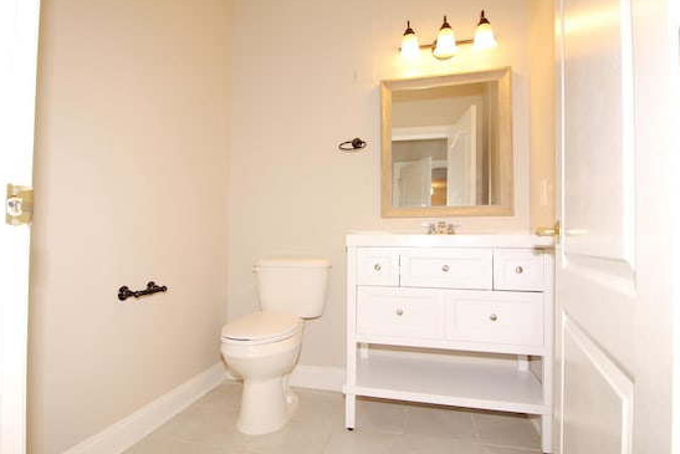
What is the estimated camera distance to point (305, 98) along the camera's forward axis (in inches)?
83.7

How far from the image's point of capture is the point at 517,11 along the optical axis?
1890 mm

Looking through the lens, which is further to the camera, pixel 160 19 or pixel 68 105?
pixel 160 19

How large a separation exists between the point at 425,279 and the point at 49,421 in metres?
1.51

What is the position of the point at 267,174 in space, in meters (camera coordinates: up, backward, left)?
(0.34, -2.16, 0.48)

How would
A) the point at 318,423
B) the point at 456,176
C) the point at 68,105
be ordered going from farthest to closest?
the point at 456,176 > the point at 318,423 > the point at 68,105

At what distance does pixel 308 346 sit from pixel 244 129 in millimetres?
1490

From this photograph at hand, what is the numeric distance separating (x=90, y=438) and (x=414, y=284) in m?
1.46

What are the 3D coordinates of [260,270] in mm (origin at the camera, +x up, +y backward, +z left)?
(-262, -1907, 474)

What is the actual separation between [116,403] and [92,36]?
1.49 metres

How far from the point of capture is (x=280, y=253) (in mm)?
2096

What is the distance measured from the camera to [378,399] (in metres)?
1.85

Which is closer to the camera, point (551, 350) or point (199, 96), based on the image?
point (551, 350)

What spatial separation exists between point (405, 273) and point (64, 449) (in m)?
1.48

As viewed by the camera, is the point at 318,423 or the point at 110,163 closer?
the point at 110,163

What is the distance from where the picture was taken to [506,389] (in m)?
1.49

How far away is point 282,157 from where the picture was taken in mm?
2140

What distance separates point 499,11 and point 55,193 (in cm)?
232

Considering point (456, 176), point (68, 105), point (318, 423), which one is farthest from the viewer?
point (456, 176)

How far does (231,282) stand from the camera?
2167mm

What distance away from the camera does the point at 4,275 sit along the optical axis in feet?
1.47

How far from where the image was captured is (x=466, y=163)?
6.24 ft

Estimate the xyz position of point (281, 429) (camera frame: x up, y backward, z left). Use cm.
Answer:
(-98, -151, 28)
